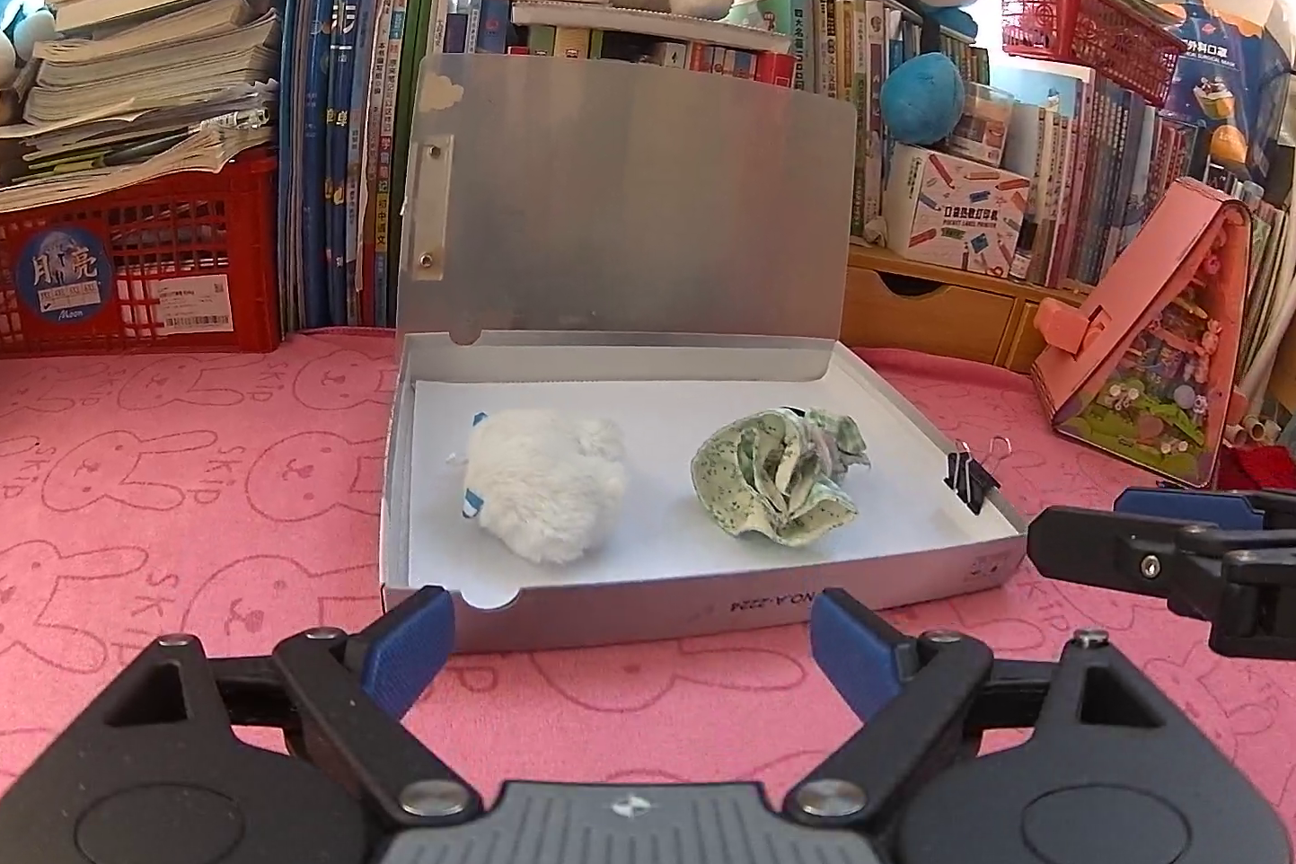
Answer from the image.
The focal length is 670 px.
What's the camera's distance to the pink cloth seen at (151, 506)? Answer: approx. 26.7 cm
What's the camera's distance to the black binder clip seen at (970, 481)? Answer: approx. 33.4 cm
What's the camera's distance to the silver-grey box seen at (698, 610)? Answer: approx. 24.6 cm
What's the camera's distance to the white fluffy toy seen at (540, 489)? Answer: approx. 26.8 cm
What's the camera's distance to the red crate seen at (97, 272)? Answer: approx. 36.6 cm
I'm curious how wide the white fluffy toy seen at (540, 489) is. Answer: approx. 6.7 cm
